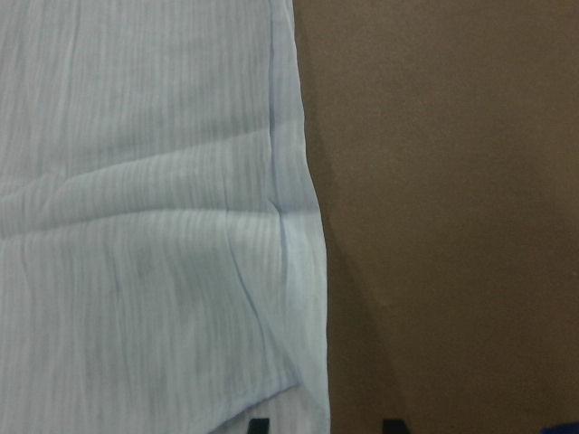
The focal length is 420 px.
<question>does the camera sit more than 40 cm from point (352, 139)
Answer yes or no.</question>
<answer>no</answer>
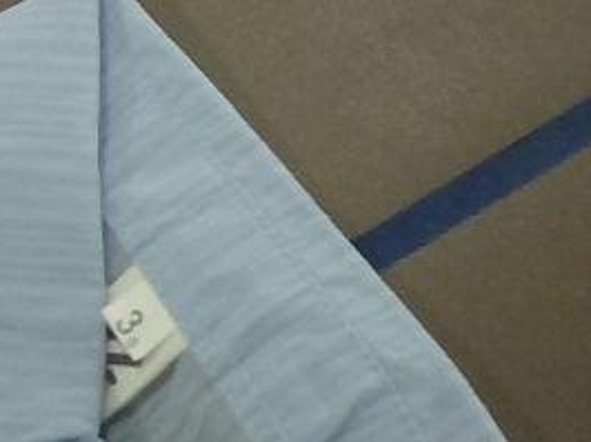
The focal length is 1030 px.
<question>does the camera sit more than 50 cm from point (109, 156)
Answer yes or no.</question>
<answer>no</answer>
